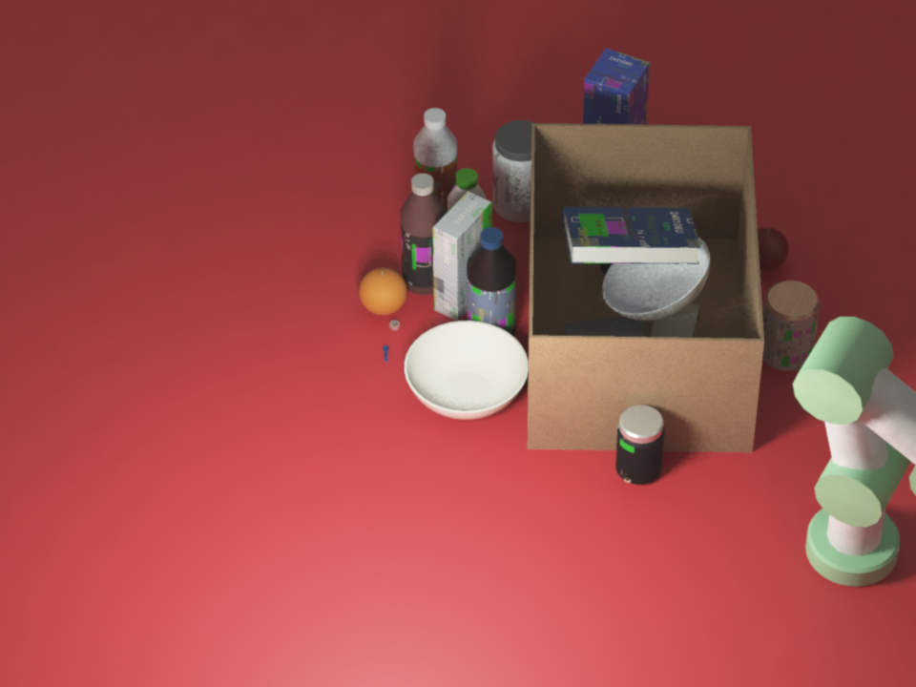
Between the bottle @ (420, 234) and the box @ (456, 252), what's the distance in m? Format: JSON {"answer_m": 0.07}
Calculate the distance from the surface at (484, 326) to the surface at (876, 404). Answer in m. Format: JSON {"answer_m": 0.66}
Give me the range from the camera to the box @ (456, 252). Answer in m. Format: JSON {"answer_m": 3.87}
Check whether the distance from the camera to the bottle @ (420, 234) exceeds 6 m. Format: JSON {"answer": false}
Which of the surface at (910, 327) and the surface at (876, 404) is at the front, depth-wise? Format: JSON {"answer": "surface at (876, 404)"}
